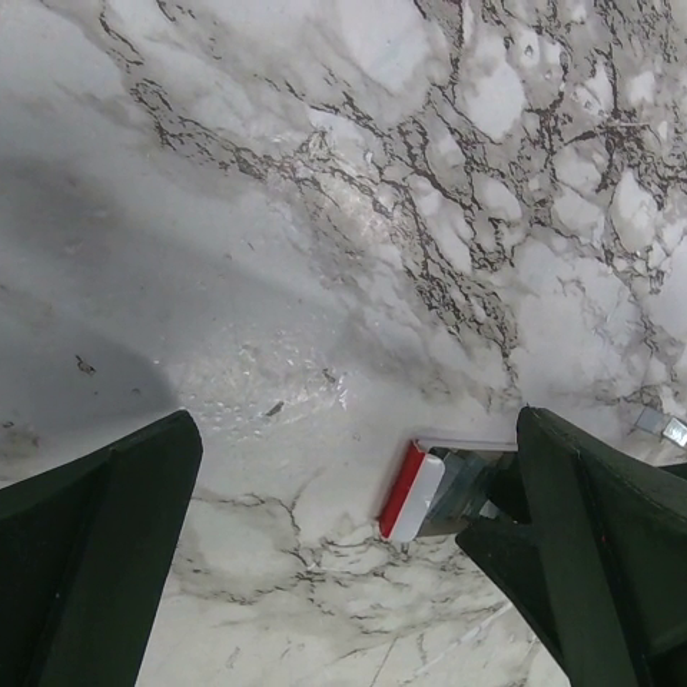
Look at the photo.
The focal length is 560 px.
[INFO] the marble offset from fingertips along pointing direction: 0.049 metres
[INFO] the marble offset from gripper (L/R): left by 0.005 metres
